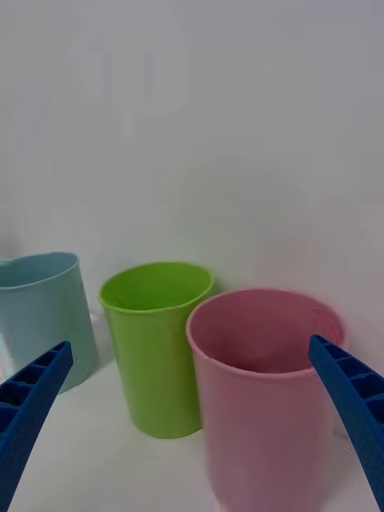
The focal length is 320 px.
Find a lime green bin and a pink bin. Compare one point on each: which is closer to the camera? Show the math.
Lime green bin: pixel (156, 360), depth ≈ 40.8 cm
Pink bin: pixel (265, 416), depth ≈ 28.3 cm
Comparison: 28.3 < 40.8
Closer: pink bin
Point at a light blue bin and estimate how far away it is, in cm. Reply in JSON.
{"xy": [40, 313], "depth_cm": 51.1}
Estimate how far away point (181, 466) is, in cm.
42.1
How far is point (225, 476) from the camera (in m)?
0.348
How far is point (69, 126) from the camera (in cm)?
60.5
